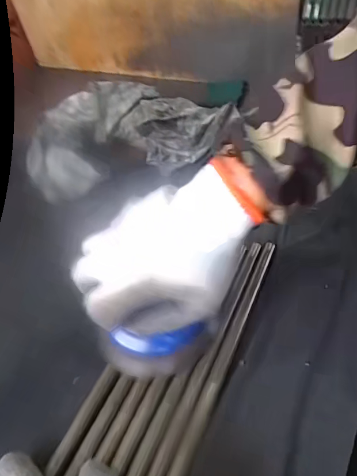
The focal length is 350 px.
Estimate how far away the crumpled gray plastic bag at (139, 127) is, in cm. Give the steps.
Edges: (25, 155), (239, 114)
Real span ≈ 34.4 cm
Span in the image = √((239 - 25)² + (155 - 114)²) = 218 px
Depth = focal length · real span / span in the image = 350 · 34.4 / 218 = 55.2 cm
